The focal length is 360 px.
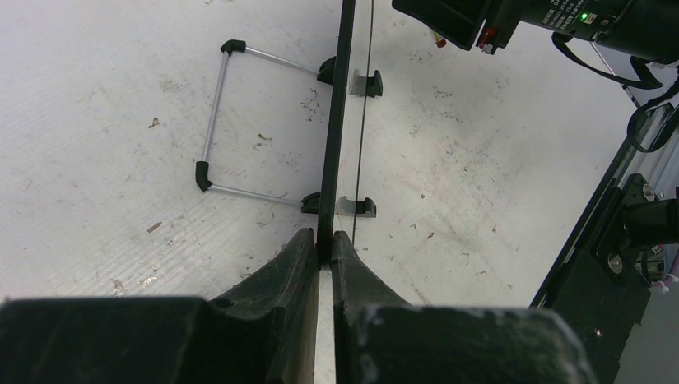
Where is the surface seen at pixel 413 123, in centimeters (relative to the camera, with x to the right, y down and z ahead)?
(8.8, -8.1, 42.4)

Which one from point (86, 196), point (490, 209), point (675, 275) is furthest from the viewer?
point (675, 275)

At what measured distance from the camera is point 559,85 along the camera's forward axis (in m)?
0.56

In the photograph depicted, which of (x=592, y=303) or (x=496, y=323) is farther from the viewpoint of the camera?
(x=592, y=303)

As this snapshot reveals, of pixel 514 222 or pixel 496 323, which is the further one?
pixel 514 222

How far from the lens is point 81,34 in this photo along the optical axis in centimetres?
30.2

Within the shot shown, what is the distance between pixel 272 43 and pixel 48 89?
20.1cm

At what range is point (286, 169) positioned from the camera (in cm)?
34.8

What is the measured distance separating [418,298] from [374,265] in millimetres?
62

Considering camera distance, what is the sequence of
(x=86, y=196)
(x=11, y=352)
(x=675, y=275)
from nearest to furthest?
(x=11, y=352), (x=86, y=196), (x=675, y=275)

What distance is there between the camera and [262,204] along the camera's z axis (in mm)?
330

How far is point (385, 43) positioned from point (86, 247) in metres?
0.38

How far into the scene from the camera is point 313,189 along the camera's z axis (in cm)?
35.5

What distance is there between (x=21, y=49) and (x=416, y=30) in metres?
0.41

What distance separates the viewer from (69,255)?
0.863 feet

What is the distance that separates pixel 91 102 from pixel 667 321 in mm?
778

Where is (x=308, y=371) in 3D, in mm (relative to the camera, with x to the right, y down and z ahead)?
(-9, 52, 102)

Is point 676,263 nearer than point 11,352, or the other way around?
point 11,352

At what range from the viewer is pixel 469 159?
1.465ft

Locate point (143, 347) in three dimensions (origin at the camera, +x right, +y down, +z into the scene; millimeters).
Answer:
(-18, 14, 31)

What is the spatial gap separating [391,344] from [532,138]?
0.55 meters

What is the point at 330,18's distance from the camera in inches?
16.18

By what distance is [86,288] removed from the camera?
0.26m
